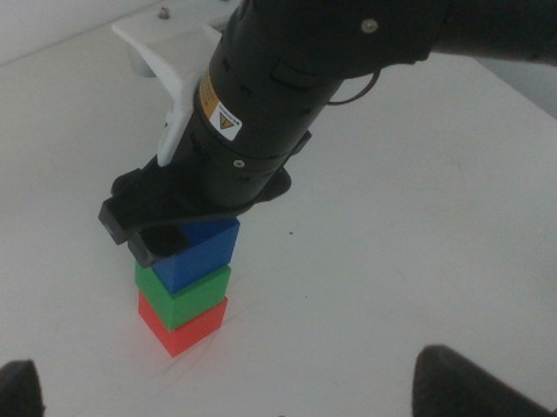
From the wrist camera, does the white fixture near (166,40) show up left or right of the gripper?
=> left
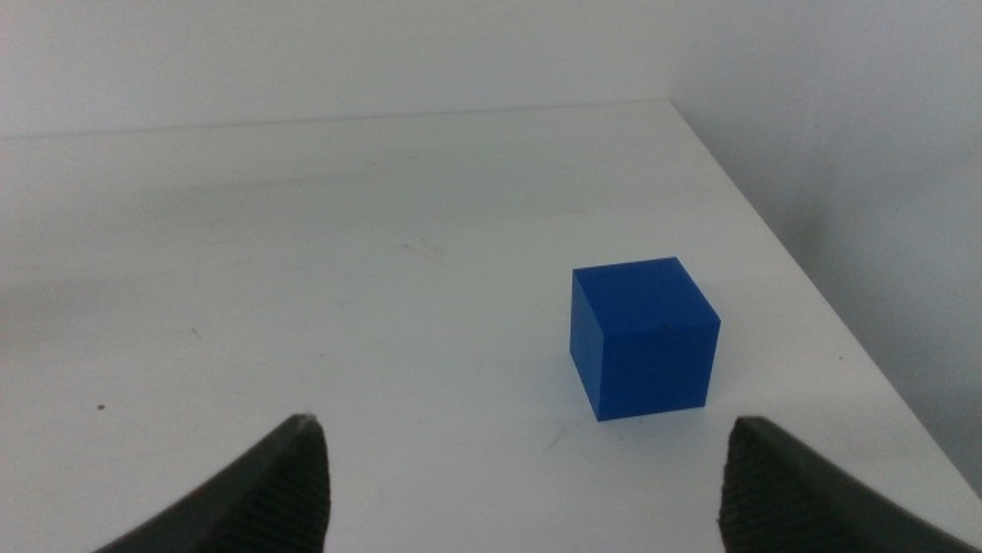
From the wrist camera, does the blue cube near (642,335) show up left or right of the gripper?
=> right
